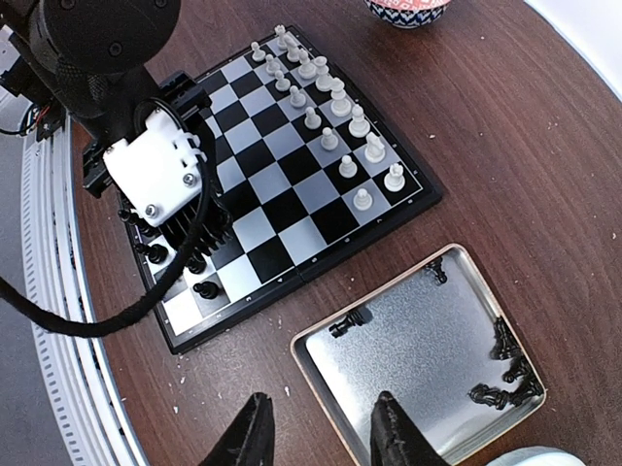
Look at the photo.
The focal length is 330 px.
nearer item, point <354, 21> vs the blue-patterned bowl located at <405, 15>	the blue-patterned bowl located at <405, 15>
range delta point <543, 145> minus point <81, 27>	206 mm
real distance the blue-patterned bowl located at <405, 15> to point <272, 118>	188 mm
farthest of point <164, 164> and point <272, 118>	point <272, 118>
estimated depth of point <533, 150>	284 mm
point <410, 167> distance from lens	281 mm
straight-line distance point <533, 150> to point <164, 164>	332 mm
